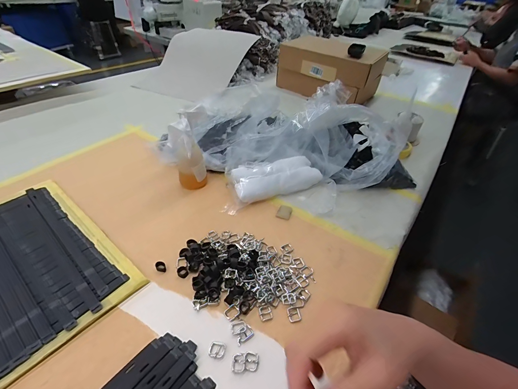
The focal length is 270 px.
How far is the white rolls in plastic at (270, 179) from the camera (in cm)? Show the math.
Endpoints: (233, 188), (317, 168)
Real span: about 20.4 cm
Span in pixels = sqrt((317 - 233)^2 + (188 - 168)^2) = 86 px
Distance = focal length * real span / span in pixels = 270 * 20.4 / 86 = 64.0 cm
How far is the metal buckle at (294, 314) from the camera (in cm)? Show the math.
Endpoints: (294, 307), (294, 323)
Real span: about 2.5 cm
Span in pixels = 323 - 307 = 16 px
Distance = focal length * real span / span in pixels = 270 * 2.5 / 16 = 42.2 cm
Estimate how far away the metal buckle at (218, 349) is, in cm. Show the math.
Endpoints: (208, 350), (225, 350)
Real span: about 2.4 cm
Span in pixels = 225 - 208 = 17 px
Distance = focal length * real span / span in pixels = 270 * 2.4 / 17 = 38.1 cm
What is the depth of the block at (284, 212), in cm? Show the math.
Endpoints: (277, 210), (291, 214)
Real span: about 3.2 cm
Span in pixels = sqrt((291 - 277)^2 + (214 - 210)^2) = 15 px
Distance = focal length * real span / span in pixels = 270 * 3.2 / 15 = 57.6 cm
